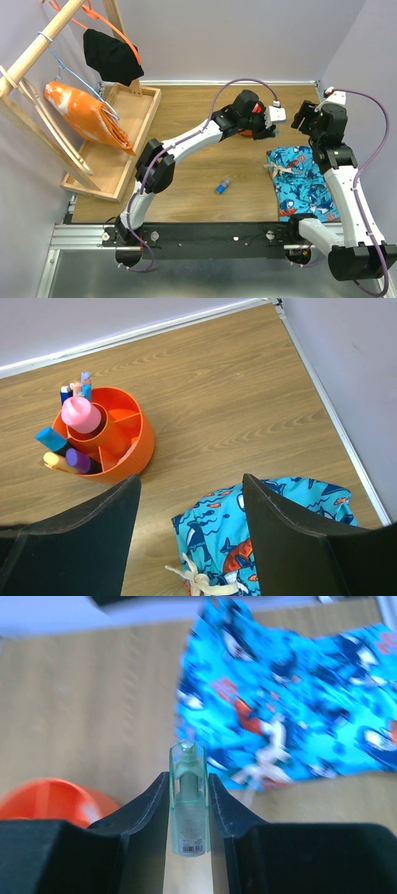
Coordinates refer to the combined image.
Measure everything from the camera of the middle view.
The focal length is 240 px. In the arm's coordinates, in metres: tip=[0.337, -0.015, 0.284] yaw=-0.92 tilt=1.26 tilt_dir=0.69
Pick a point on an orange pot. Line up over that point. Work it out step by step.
Orange pot: pixel (137, 446)
Spot straight below the gripper: (216, 519)
Offset right in the picture ≈ -0.109 m
Offset up in the picture ≈ 0.102 m
Picture right, in the arm's axes = (cos(yaw), sin(yaw)) = (cos(-0.92), sin(-0.92)) = (0.606, -0.796)
Picture up, in the arm's axes = (-sin(yaw), cos(yaw)) = (0.796, 0.606)
Move = offset right * picture right + offset up * picture up = -0.109 * (0.606, -0.796) + 0.102 * (0.796, 0.606) = (0.015, 0.149) m
New position = tip + move = (0.337, -0.015) + (0.015, 0.149) = (0.352, 0.134) m
Distance to move = sqrt(0.015^2 + 0.149^2) = 0.150 m
Lined up already (within 0.02 m)? 0.150 >= 0.02, so no
